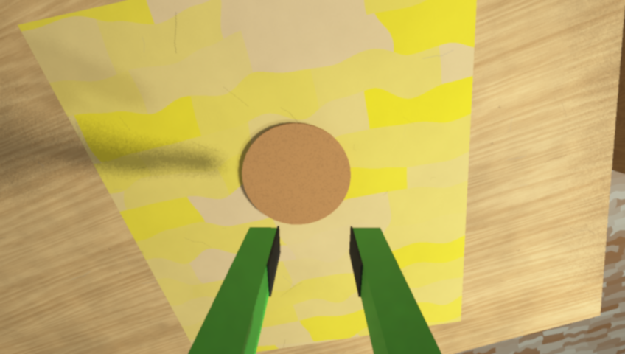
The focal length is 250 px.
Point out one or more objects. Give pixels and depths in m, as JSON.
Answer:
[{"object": "coaster", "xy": [296, 173], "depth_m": 0.200}]

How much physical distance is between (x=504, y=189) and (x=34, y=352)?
50.8cm

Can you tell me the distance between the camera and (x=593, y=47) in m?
0.175

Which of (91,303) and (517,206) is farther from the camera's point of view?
(91,303)

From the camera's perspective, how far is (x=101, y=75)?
0.569ft

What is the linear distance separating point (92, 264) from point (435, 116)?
1.074 feet

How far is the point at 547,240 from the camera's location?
235 millimetres

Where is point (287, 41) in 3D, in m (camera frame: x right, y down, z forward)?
(-0.017, -0.091, 0.169)

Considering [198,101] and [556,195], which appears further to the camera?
[556,195]

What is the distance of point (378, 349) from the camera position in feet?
0.218

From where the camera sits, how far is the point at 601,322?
4.170 ft

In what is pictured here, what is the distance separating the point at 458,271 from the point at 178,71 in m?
0.299

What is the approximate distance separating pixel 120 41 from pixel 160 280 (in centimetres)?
20.5

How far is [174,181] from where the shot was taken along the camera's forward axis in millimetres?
204

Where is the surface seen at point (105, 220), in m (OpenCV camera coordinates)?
(-0.179, 0.037, 0.216)

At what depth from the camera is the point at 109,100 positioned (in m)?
0.180

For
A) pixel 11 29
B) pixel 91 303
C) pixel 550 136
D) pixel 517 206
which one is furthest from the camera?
pixel 91 303

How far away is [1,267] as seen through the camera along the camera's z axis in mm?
232
